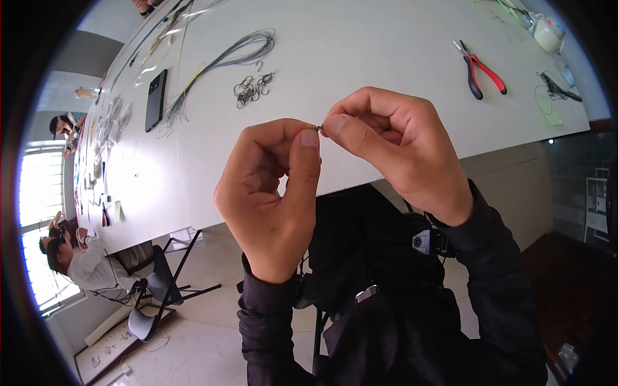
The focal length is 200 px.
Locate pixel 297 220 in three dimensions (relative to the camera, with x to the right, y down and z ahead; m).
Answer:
(-0.016, 0.011, 0.126)

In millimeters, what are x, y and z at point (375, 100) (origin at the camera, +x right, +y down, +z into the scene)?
(37, -72, 120)

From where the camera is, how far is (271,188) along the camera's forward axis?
0.15 metres

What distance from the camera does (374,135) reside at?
0.384ft

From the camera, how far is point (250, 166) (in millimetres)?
113

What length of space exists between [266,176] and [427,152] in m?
0.12

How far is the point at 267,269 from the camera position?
0.14 m

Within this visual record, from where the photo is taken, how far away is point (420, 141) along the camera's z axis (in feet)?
0.38

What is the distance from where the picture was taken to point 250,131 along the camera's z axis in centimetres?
11.0

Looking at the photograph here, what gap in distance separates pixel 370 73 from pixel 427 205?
0.22m

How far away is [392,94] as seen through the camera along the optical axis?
116 millimetres

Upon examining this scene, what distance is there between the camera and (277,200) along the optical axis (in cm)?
13.3

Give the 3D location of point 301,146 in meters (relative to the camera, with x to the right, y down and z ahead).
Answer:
(-0.013, -0.036, 0.122)

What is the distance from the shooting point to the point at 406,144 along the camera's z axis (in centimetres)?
12.4
